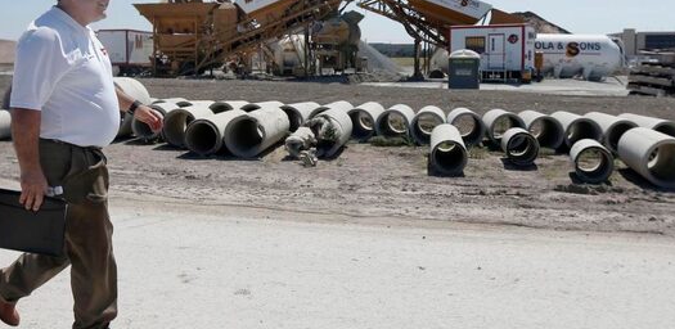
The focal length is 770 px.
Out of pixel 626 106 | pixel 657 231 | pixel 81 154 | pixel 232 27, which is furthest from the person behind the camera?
pixel 232 27

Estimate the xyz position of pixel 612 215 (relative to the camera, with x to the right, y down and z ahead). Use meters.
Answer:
(2.95, 0.55, 8.10)

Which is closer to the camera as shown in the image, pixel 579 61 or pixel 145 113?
pixel 145 113

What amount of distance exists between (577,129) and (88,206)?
33.3 ft

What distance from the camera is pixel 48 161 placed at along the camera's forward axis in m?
3.72

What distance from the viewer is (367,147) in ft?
43.1

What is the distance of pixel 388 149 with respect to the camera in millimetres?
12830

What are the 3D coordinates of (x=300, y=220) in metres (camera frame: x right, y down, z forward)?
(-0.36, 0.55, 7.73)

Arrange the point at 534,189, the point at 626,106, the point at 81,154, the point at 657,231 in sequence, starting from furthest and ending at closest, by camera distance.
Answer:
the point at 626,106 > the point at 534,189 > the point at 657,231 > the point at 81,154

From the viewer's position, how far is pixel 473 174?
35.1 ft

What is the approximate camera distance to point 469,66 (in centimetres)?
2718

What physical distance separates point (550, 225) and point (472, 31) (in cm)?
2721

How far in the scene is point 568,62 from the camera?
40609 mm

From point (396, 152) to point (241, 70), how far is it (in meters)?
28.7

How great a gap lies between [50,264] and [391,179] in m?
6.72

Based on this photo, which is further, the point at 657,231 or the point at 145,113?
the point at 657,231

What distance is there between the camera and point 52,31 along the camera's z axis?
3574 millimetres

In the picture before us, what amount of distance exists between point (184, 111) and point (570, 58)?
3171 cm

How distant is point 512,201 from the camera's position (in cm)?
890

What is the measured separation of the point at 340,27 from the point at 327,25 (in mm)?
640

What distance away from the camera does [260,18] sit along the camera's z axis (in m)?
36.5

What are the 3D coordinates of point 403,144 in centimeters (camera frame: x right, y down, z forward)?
(112, -34, 1318)

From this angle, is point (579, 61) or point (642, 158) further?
point (579, 61)
